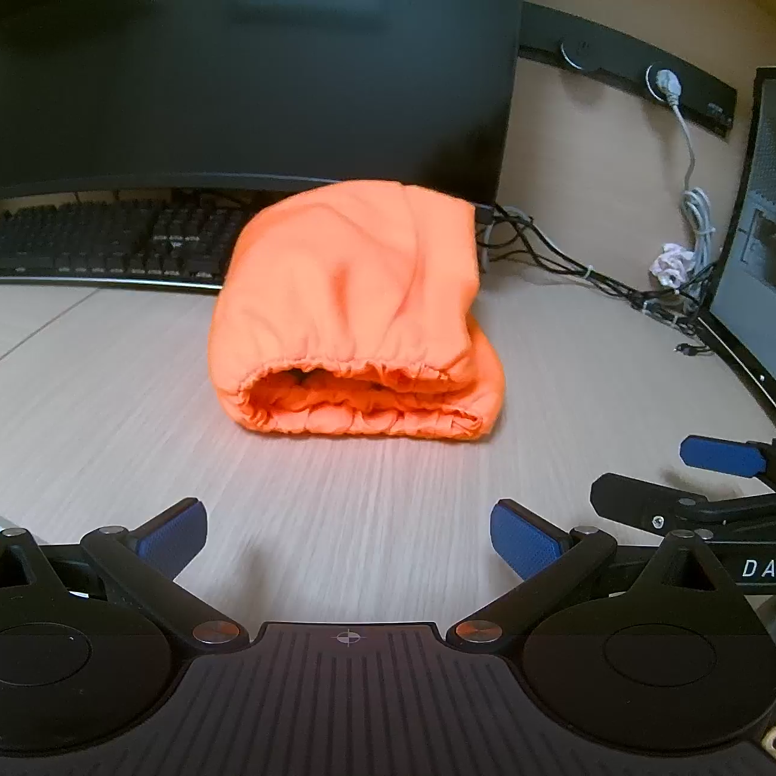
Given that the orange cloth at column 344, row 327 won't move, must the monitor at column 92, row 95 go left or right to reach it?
right
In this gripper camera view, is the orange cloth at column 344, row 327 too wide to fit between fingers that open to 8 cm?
Yes.
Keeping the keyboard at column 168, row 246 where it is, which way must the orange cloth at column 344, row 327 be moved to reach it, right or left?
left
